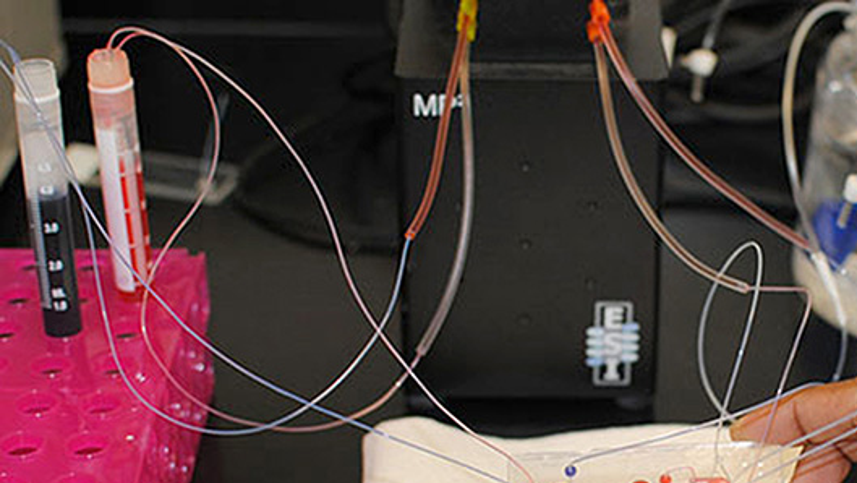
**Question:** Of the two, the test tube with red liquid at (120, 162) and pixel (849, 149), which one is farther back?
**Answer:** pixel (849, 149)

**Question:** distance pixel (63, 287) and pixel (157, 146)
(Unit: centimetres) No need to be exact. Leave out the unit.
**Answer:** 21

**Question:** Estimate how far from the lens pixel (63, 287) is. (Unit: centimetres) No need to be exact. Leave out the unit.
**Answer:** 65

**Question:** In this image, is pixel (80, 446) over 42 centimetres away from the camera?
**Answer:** Yes

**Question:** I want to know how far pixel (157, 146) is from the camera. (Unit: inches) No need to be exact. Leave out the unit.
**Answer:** 33

